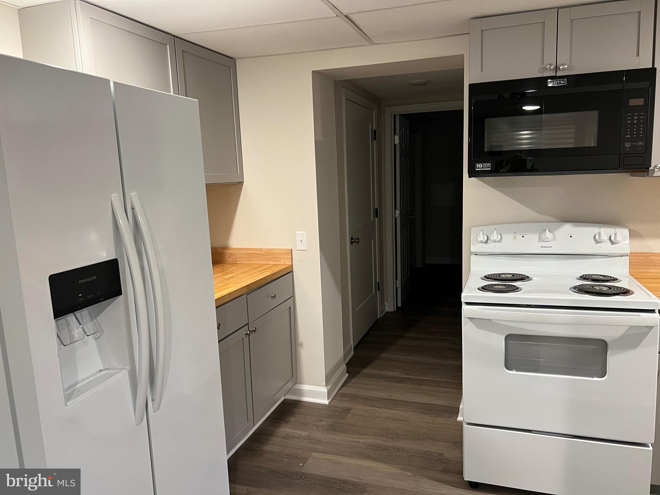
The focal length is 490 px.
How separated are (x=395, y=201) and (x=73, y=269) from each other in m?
3.93

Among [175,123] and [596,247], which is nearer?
[175,123]

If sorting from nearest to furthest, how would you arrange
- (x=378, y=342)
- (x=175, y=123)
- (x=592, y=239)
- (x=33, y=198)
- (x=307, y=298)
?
(x=33, y=198) < (x=175, y=123) < (x=592, y=239) < (x=307, y=298) < (x=378, y=342)

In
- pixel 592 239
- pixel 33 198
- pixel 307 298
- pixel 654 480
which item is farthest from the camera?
pixel 307 298

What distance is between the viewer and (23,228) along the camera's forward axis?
1142mm

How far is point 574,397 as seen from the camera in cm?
209

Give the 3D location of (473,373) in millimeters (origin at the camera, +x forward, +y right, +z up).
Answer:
(2219, 652, -570)

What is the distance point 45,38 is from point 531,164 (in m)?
2.17

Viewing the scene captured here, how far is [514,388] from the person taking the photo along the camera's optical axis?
217 cm

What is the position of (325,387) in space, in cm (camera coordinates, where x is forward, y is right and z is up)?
(323, -3, -92)

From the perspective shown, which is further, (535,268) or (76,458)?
(535,268)

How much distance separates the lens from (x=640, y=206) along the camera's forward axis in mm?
2508

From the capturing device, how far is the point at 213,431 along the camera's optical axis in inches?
76.4

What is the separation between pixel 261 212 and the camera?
317 centimetres

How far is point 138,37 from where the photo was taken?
220 cm

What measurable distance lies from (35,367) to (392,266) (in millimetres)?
4081

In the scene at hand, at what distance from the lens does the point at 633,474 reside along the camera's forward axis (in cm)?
206

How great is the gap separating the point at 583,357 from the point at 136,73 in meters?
2.32

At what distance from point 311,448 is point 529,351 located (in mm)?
1293

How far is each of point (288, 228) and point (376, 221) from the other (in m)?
1.68

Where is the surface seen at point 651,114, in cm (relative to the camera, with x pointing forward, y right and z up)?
(223, 147, 61)

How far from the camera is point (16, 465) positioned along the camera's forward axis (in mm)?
1157
